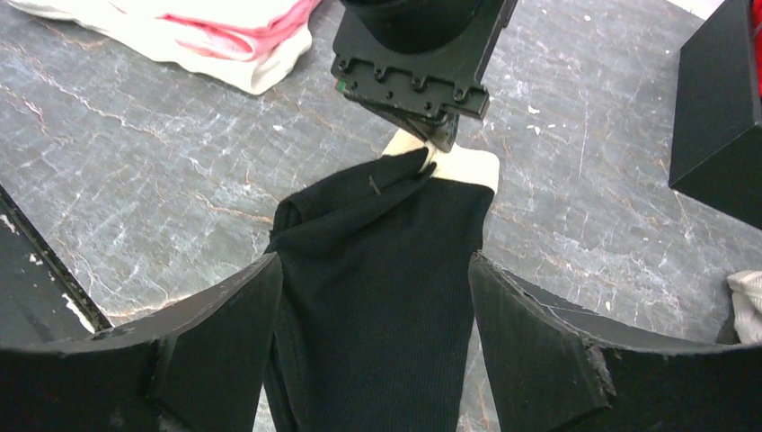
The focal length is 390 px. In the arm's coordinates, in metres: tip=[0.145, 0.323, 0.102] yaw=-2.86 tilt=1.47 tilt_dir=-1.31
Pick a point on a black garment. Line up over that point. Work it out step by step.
Black garment: at (376, 233)
Spot straight below the gripper: (354, 329)
Error right in the picture ≈ 0.013 m
Error up in the picture ≈ 0.062 m
Picture right, in the arm's axes = (cos(yaw), sin(yaw)) = (cos(-2.86), sin(-2.86)) = (-0.961, -0.278)
Picture up, in the arm's axes = (-sin(yaw), cos(yaw)) = (0.278, -0.961)
Move = error right × picture right + error up × picture up = 0.013 × (-0.961, -0.278) + 0.062 × (0.278, -0.961) = (0.005, -0.063) m
Target = tip + move = (0.145, 0.323) + (0.005, -0.063) = (0.150, 0.260) m
Length of the move = √(0.005² + (-0.063)²) = 0.063 m
Lined up already (within 0.02 m)? 0.063 ≥ 0.02, so no
